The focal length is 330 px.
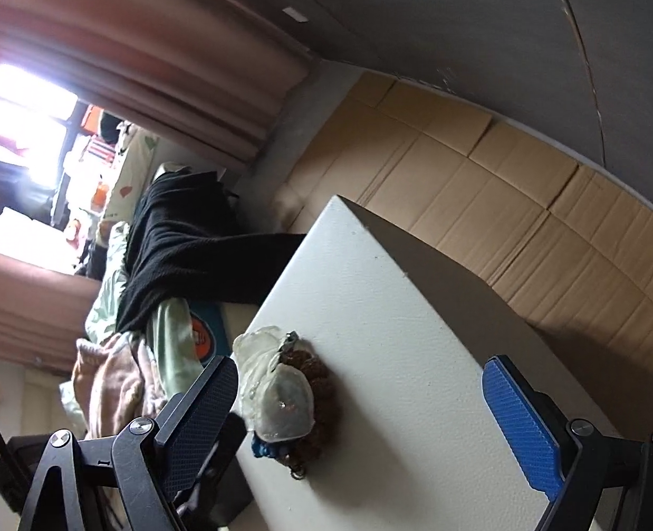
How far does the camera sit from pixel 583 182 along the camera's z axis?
46.3 cm

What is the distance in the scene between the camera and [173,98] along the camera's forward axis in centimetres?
118.4

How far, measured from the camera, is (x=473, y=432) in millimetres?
144

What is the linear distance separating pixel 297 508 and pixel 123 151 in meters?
1.735

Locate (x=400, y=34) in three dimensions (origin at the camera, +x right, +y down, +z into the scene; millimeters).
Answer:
(158, -540, 603)

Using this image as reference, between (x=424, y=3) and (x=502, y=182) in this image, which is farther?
(x=502, y=182)

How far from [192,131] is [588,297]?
5.015ft

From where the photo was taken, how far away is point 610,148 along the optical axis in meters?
0.362

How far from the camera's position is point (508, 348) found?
0.656 feet

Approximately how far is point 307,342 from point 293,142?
4.063ft

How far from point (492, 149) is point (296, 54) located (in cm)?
111.3

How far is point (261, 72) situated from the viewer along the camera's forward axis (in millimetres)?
1284

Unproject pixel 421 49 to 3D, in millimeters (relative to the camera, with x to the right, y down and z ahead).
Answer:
(211, -510, 619)

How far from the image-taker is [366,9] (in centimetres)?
57.8

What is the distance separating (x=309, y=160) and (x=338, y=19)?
55.3 centimetres

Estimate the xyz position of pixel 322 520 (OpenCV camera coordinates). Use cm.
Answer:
(-0.9, 20.4, 20.3)

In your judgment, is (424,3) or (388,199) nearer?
(424,3)

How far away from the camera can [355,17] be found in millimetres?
659

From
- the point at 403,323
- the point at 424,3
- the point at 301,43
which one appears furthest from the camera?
the point at 301,43

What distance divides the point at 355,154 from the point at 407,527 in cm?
100.1

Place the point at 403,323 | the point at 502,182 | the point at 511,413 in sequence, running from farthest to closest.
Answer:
the point at 502,182, the point at 403,323, the point at 511,413

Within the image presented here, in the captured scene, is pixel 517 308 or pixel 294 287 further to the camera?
pixel 517 308

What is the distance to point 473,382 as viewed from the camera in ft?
0.500
